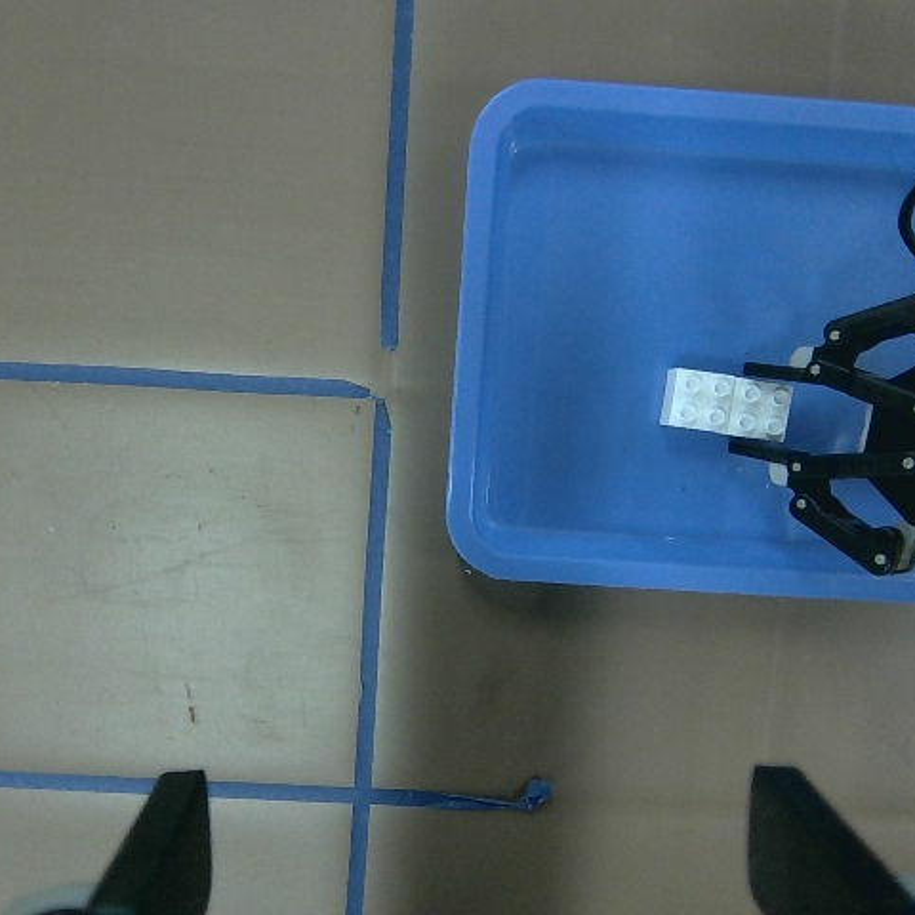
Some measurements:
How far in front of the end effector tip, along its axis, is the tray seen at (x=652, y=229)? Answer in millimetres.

354 mm

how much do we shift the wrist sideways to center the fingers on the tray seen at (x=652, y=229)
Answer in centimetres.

12 cm right

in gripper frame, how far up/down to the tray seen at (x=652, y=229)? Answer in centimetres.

15 cm up

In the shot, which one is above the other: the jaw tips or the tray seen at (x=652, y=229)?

the tray seen at (x=652, y=229)

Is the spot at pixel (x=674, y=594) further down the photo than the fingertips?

no

